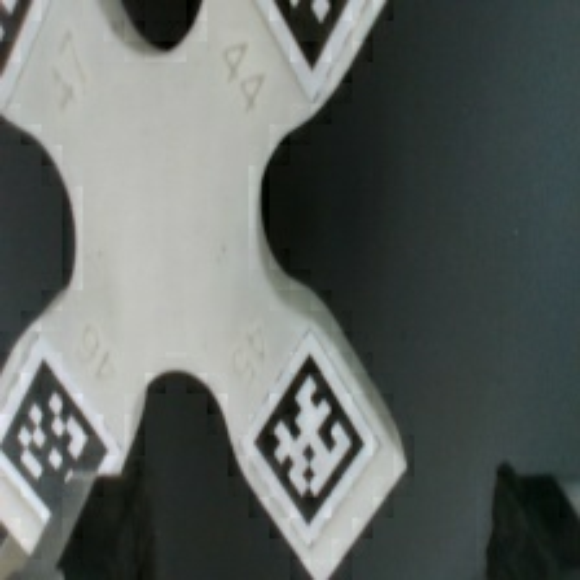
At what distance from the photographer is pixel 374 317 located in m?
0.137

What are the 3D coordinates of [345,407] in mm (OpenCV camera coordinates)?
(13, 17, 103)

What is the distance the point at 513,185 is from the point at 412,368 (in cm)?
4.6

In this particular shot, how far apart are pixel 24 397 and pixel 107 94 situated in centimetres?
4.9

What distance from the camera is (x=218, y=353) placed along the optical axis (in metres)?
0.101

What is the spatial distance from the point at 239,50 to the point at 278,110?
0.43 inches

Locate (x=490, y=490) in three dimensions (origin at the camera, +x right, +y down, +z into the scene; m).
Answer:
(0.071, 0.042, 0.149)

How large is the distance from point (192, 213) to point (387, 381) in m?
0.078

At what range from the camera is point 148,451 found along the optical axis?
0.482 ft

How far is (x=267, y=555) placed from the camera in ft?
0.508

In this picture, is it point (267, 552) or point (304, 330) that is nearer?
point (304, 330)

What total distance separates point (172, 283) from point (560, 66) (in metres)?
0.117

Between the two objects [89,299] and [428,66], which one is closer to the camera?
[89,299]

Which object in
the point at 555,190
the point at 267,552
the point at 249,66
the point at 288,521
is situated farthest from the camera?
the point at 267,552

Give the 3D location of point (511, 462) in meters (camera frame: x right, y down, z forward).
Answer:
(0.078, 0.036, 0.147)

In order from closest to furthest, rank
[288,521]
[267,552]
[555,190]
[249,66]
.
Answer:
[249,66]
[288,521]
[555,190]
[267,552]

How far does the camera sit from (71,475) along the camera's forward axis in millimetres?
107

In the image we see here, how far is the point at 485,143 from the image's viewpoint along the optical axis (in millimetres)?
127

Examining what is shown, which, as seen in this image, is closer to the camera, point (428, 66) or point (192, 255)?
point (192, 255)

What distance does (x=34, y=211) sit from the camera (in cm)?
13.1

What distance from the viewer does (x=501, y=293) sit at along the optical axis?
0.444 ft

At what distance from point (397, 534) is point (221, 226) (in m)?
0.100

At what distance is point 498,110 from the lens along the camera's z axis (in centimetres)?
12.5
